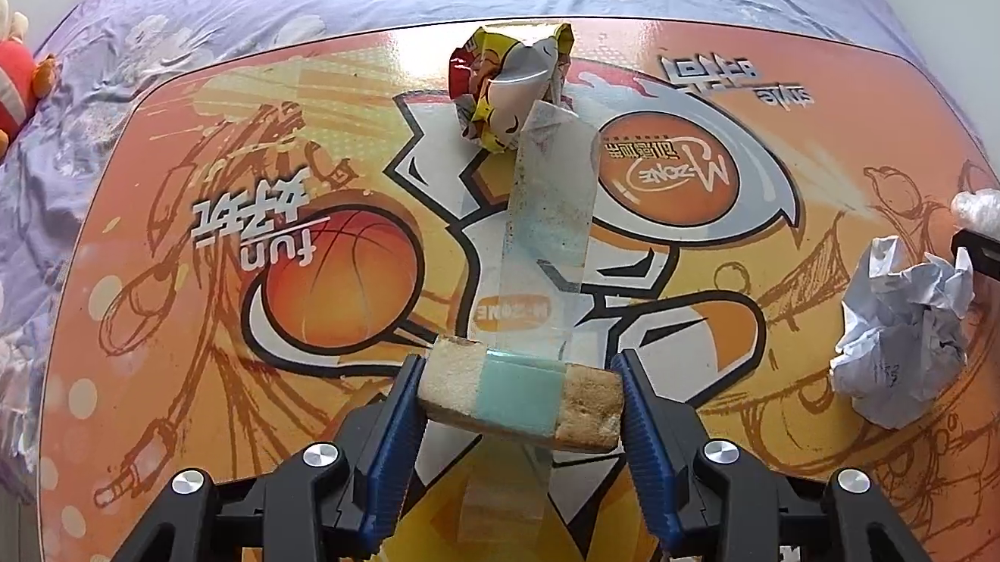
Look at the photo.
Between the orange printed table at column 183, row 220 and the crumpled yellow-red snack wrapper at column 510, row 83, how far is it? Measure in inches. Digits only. 5.7
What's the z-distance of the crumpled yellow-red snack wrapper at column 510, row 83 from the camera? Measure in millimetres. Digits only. 163
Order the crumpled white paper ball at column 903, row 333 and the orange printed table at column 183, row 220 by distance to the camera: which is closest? crumpled white paper ball
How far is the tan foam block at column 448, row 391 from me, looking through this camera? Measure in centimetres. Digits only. 10.2
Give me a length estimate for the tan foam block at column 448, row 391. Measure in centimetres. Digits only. 4.7
